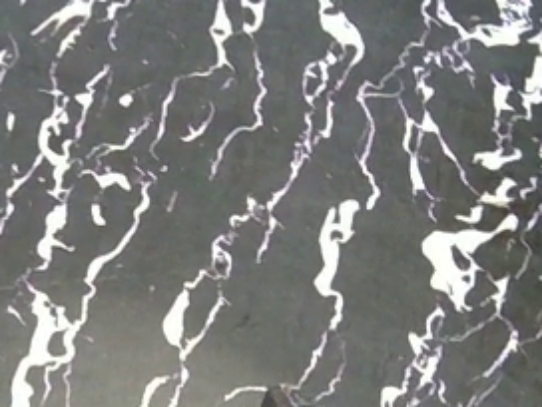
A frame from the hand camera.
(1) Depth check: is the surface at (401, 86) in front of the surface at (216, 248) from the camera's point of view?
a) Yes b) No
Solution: b
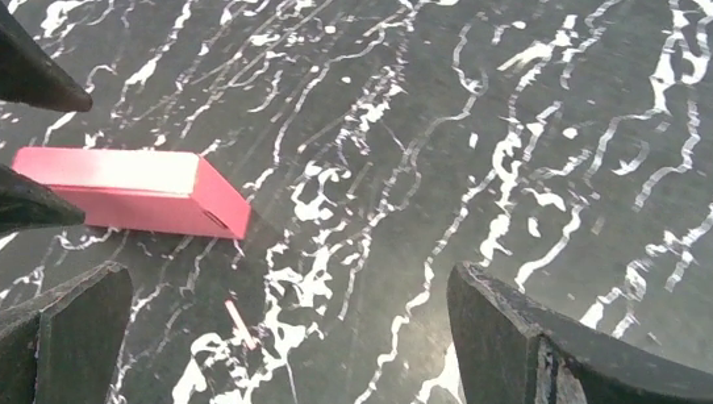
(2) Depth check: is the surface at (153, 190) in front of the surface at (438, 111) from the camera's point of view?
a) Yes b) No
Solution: a
